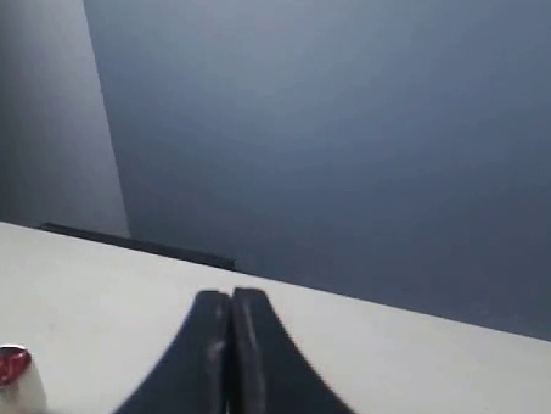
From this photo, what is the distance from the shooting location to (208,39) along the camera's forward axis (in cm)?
102.9

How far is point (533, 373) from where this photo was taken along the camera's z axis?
624 mm

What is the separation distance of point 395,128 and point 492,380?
0.43m

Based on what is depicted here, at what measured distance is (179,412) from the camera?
0.246ft

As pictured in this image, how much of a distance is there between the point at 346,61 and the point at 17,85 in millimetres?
815

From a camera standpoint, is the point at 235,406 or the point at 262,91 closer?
the point at 235,406

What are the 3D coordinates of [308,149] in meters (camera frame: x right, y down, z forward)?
(0.056, -0.099, 1.031)

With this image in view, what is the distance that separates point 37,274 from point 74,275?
2.40 inches

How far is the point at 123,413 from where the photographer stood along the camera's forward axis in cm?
7.5

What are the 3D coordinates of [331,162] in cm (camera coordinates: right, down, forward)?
(9.4, -7.5, 101.8)

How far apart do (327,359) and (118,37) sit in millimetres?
764

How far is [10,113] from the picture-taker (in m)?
1.39

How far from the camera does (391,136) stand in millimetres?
941

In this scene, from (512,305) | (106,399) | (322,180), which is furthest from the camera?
(322,180)

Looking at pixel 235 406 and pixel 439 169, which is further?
pixel 439 169

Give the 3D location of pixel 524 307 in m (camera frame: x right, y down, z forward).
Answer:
(0.375, 0.150, 0.954)

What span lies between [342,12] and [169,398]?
87.6cm

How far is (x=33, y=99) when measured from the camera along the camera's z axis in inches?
52.09

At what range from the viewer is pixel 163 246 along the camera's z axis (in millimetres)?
1312

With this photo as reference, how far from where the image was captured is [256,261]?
1214 mm

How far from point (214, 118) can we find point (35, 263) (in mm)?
410

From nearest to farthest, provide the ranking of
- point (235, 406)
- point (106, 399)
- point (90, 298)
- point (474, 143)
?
point (235, 406)
point (106, 399)
point (90, 298)
point (474, 143)

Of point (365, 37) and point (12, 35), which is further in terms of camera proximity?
point (12, 35)
